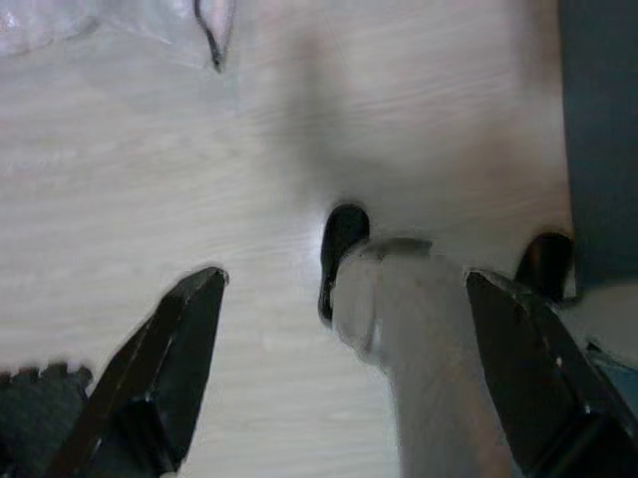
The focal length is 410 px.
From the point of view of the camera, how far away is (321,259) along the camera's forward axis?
0.594 meters

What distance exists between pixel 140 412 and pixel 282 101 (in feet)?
1.921

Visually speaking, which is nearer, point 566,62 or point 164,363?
point 164,363

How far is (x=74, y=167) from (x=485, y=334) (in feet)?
2.304

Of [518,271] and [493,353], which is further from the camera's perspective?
[518,271]

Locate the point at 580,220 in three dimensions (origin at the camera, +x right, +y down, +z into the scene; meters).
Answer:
(0.371, -0.027, 0.579)

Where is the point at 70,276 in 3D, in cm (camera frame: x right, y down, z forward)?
(-42.4, 6.3, 67.4)

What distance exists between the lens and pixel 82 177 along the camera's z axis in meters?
0.639

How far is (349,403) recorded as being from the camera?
68.2 cm

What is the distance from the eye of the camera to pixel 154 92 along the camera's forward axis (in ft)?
1.986

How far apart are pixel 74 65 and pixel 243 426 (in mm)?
637

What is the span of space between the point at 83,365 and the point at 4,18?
1.816 feet

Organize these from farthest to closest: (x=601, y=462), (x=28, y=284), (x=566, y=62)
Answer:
(x=28, y=284) > (x=566, y=62) > (x=601, y=462)

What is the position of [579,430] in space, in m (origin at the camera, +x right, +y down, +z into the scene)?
(0.043, 0.032, 0.068)

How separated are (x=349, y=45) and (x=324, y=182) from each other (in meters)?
0.200

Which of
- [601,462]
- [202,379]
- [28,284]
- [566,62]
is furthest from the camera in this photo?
[28,284]

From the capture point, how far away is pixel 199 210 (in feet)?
2.102

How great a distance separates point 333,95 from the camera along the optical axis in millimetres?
590

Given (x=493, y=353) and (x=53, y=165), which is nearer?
(x=493, y=353)

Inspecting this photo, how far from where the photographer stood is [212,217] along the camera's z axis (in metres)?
0.642

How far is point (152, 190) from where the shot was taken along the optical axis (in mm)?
638

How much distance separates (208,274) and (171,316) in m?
0.021

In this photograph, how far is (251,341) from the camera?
66.7 cm
